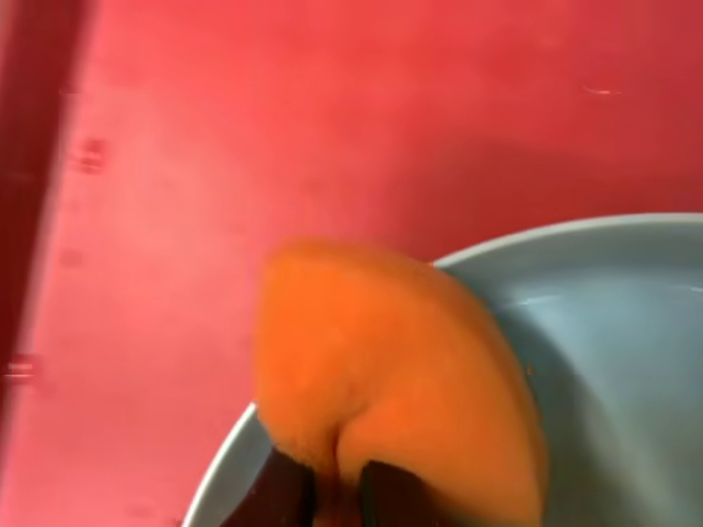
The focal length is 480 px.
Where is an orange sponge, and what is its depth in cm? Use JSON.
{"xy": [390, 382], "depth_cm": 7.3}
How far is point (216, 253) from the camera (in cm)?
11.6
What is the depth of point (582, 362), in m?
0.094
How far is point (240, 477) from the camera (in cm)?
9.5
